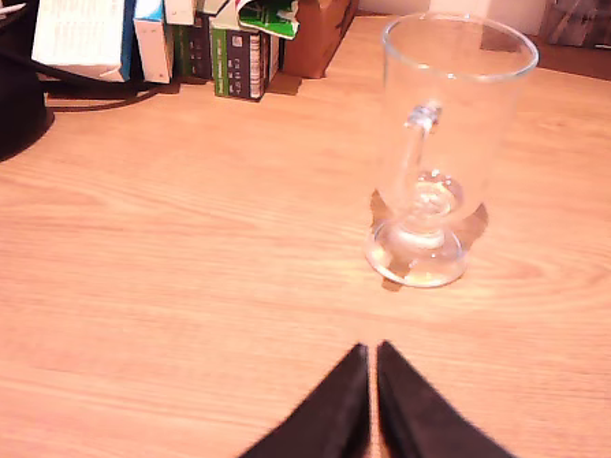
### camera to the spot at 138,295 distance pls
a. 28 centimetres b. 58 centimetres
a

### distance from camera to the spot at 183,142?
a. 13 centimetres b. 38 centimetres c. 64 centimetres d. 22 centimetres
b

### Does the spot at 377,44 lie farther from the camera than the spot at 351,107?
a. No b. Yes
b

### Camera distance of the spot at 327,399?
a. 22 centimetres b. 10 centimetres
b

